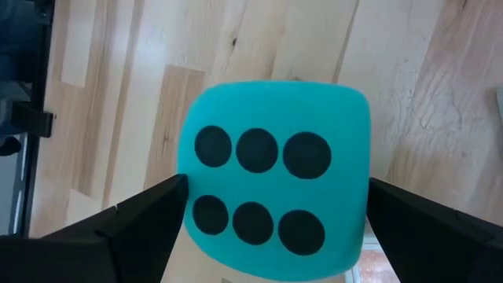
[request] How far are the pincers' tips from the large cyan dotted die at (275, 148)? Roughly is fine.
[reply] 0.02 metres.
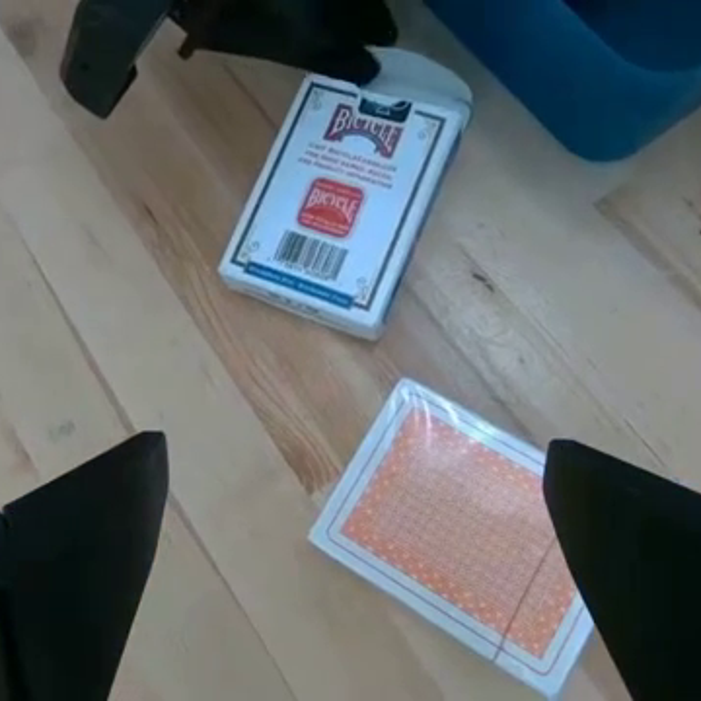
[request] How far are the pincers' tips from the playing-card box at (435, 522)? Roughly is fine.
[reply] 0.11 metres.
